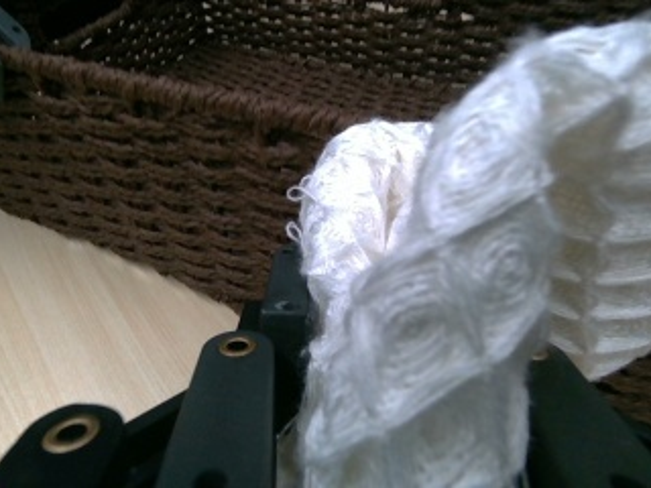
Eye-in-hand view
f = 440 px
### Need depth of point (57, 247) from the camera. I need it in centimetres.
26.3

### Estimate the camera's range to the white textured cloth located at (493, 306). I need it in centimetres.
5.8

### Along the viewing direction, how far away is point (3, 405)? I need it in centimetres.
19.7

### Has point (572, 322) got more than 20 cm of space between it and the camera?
No.

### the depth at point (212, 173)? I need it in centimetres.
16.4

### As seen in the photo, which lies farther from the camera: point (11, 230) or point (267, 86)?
point (267, 86)

